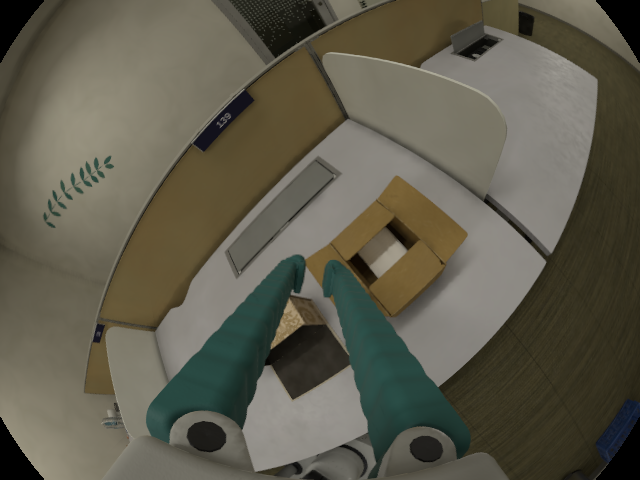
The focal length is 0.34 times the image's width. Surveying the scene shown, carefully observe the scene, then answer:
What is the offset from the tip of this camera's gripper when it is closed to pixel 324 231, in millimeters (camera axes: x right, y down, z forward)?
(21, -73, 335)

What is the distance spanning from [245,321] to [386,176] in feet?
1.97

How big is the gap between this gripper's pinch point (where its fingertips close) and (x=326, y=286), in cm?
3.7

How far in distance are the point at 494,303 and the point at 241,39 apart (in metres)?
2.34

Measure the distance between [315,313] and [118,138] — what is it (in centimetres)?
214.0

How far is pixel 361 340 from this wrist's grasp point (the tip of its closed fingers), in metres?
0.19

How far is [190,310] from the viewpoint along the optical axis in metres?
0.79

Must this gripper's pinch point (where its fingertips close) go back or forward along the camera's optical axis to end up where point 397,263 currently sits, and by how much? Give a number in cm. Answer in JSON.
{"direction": "forward", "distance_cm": 9.4}

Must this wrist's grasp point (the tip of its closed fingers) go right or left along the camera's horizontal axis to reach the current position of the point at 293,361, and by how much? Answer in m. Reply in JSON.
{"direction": "left", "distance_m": 0.064}

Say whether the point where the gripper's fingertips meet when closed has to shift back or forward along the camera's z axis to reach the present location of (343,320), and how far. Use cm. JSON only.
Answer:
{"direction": "back", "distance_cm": 12.6}

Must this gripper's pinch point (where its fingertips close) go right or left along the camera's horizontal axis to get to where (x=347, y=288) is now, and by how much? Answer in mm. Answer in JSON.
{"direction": "right", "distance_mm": 33}

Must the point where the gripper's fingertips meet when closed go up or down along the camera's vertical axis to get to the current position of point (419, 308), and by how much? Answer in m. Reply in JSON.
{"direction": "down", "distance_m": 0.110}

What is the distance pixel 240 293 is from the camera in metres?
0.70

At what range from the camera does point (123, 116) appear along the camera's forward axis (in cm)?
110.5

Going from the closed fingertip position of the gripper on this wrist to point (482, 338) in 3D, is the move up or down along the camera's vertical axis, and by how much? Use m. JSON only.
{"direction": "down", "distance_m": 0.172}

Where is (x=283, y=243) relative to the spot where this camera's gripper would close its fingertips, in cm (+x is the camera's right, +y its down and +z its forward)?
(-10.7, -3.7, 38.5)

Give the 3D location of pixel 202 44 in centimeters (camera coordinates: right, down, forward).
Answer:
(-96.8, -161.0, 111.3)

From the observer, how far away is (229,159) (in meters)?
0.65

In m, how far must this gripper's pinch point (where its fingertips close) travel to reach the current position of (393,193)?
0.27

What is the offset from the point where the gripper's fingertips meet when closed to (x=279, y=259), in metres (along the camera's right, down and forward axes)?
(-0.117, 0.012, 0.372)
